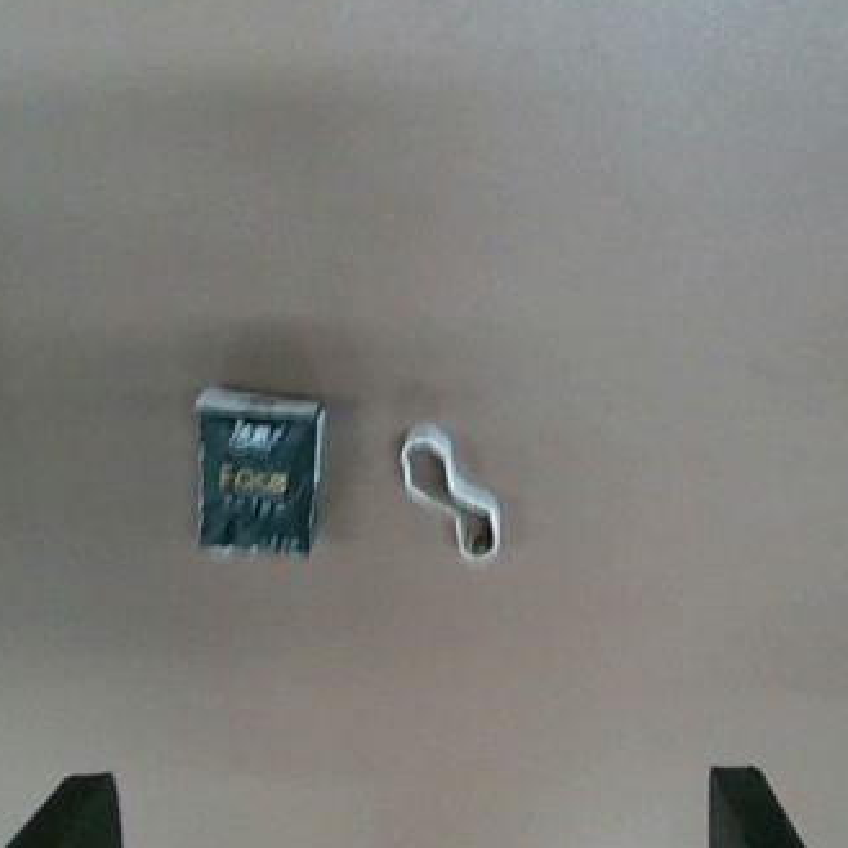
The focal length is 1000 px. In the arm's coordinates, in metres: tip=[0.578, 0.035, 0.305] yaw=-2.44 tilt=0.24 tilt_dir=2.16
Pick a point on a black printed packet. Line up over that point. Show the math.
Black printed packet: pixel (261, 439)
Where the gripper would land: (469, 321)
Offset right in the image ≈ -0.090 m
Offset up in the image ≈ -0.043 m
Image right, in the arm's axes = (cos(yaw), sin(yaw)) = (cos(-2.44), sin(-2.44)) = (-0.764, -0.645)
Image up, in the arm's axes = (-sin(yaw), cos(yaw)) = (0.645, -0.764)
Move = offset right × image right + offset up × image up = -0.090 × (-0.764, -0.645) + (-0.043) × (0.645, -0.764) = (0.041, 0.091) m
Target = tip + move = (0.578, 0.035) + (0.041, 0.091) = (0.619, 0.126) m
Length of the move = √(0.041² + 0.091²) = 0.100 m
Lined up already (within 0.02 m)? 0.100 ≥ 0.02, so no
